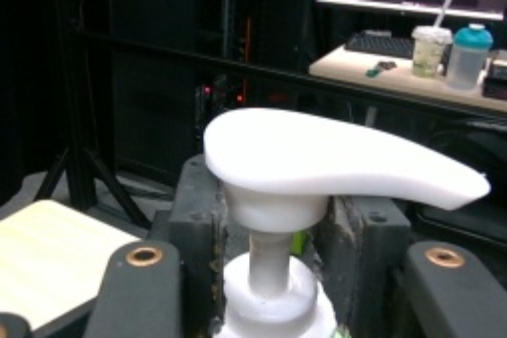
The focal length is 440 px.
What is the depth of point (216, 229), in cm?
7.8
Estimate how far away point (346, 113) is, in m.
2.055
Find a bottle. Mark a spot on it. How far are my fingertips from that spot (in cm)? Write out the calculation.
Where the fingertips would meet: pixel (267, 186), depth ~ 11.2 cm
Bottle: pixel (472, 39), depth ~ 106.9 cm
Ahead = object depth - fingertip depth = 106.9 - 11.2 = 95.7 cm
Right of the fingertips ~ 58.4 cm
Down from the fingertips ~ -30.9 cm
Straight-line distance = sqrt(ahead**2 + right**2 + down**2) = sqrt(95.7**2 + 58.4**2 + (-30.9)**2) = 116.3 cm
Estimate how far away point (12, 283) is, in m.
0.613
